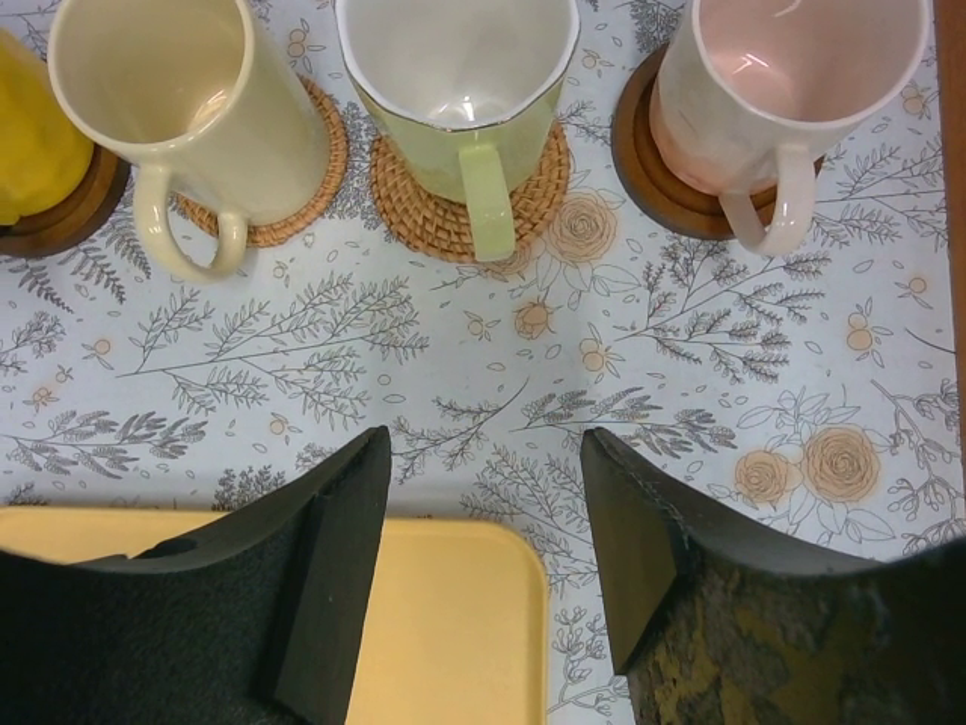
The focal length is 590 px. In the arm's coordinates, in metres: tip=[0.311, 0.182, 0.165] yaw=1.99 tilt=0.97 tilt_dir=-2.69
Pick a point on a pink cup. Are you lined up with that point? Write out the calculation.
Pink cup: pixel (766, 82)
Going straight down, the gripper lands at: (504, 435)
Gap right in the picture ≈ 0.136 m
Gap up in the picture ≈ 0.179 m
Picture right, in the arm's axes = (cos(yaw), sin(yaw)) = (cos(1.99), sin(1.99)) = (-0.407, 0.913)
Picture up, in the arm's axes = (-sin(yaw), cos(yaw)) = (-0.913, -0.407)
Move = gap right × picture right + gap up × picture up = 0.136 × (-0.407, 0.913) + 0.179 × (-0.913, -0.407) = (-0.219, 0.051) m
New position = tip + move = (0.311, 0.182) + (-0.219, 0.051) = (0.092, 0.233) m
Distance to move = √((-0.219)² + 0.051²) = 0.225 m
Lined up (within 0.02 m)? 0.225 ≥ 0.02, so no
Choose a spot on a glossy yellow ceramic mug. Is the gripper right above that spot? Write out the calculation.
Glossy yellow ceramic mug: pixel (183, 86)
Going straight down, the gripper lands at: (504, 435)
Gap right in the picture ≈ -0.156 m
Gap up in the picture ≈ 0.170 m
Picture right, in the arm's axes = (cos(yaw), sin(yaw)) = (cos(1.99), sin(1.99)) = (-0.407, 0.913)
Picture up, in the arm's axes = (-sin(yaw), cos(yaw)) = (-0.913, -0.407)
Move = gap right × picture right + gap up × picture up = -0.156 × (-0.407, 0.913) + 0.170 × (-0.913, -0.407) = (-0.092, -0.212) m
New position = tip + move = (0.311, 0.182) + (-0.092, -0.212) = (0.219, -0.030) m
Distance to move = √((-0.092)² + (-0.212)²) = 0.231 m
Lined up (within 0.02 m)? 0.231 ≥ 0.02, so no
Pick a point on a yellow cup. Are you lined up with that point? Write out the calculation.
Yellow cup: pixel (46, 154)
Going straight down, the gripper lands at: (504, 435)
Gap right in the picture ≈ -0.224 m
Gap up in the picture ≈ 0.138 m
Picture right, in the arm's axes = (cos(yaw), sin(yaw)) = (cos(1.99), sin(1.99)) = (-0.407, 0.913)
Picture up, in the arm's axes = (-sin(yaw), cos(yaw)) = (-0.913, -0.407)
Move = gap right × picture right + gap up × picture up = -0.224 × (-0.407, 0.913) + 0.138 × (-0.913, -0.407) = (-0.035, -0.261) m
New position = tip + move = (0.311, 0.182) + (-0.035, -0.261) = (0.276, -0.079) m
Distance to move = √((-0.035)² + (-0.261)²) = 0.263 m
Lined up (within 0.02 m)? 0.263 ≥ 0.02, so no
